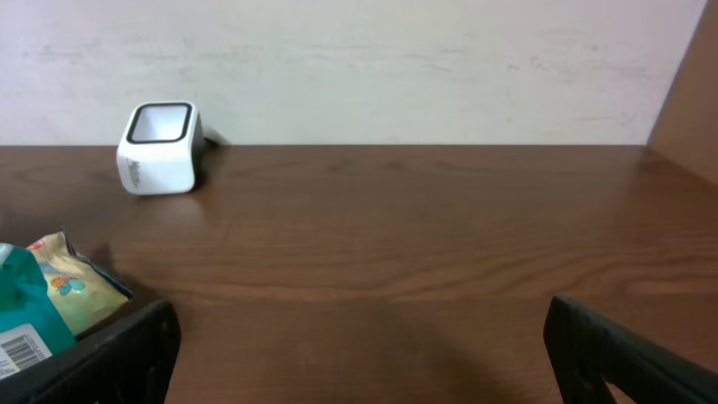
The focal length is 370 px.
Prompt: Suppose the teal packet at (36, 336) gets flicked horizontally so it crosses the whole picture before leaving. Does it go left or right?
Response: right

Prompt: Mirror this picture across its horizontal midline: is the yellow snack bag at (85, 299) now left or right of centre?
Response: left

